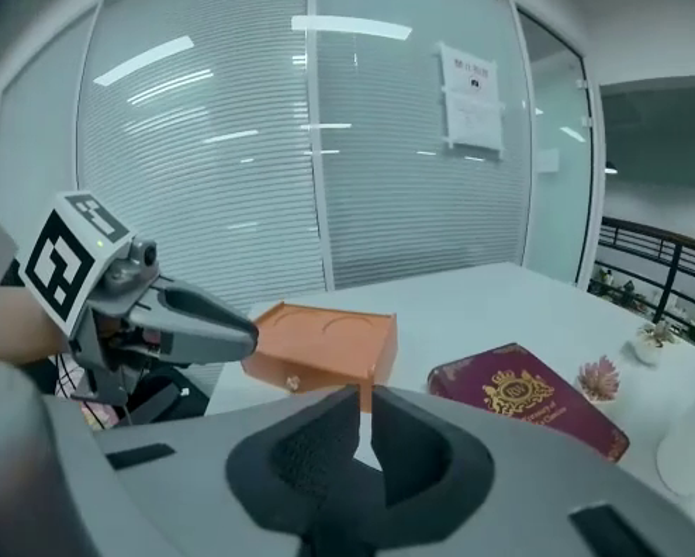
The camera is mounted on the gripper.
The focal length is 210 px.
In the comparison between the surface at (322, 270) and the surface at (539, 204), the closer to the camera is the surface at (322, 270).
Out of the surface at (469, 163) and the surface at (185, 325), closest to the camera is the surface at (185, 325).
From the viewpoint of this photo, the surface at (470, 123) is seventy centimetres away.
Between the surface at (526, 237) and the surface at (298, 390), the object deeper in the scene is the surface at (526, 237).
